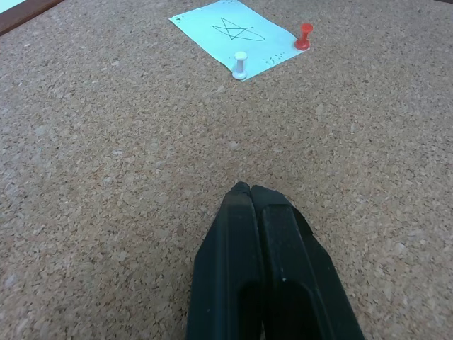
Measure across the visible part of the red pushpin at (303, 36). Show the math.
Actual span ≈ 1.4 cm
Edges: (301, 49), (306, 23)
Apparent span = sqrt((306 - 301)^2 + (49 - 23)^2) = 26 px
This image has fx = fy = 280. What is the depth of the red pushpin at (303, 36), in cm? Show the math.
Distance = focal length * actual span / apparent span = 280 * 1.4 / 26 = 15.1 cm
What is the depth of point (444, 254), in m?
0.097
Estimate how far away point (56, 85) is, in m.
0.145
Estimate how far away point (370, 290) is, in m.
0.091
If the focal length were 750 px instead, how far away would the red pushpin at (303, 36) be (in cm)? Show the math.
Distance = focal length * actual span / apparent span = 750 * 1.4 / 26 = 40.4 cm
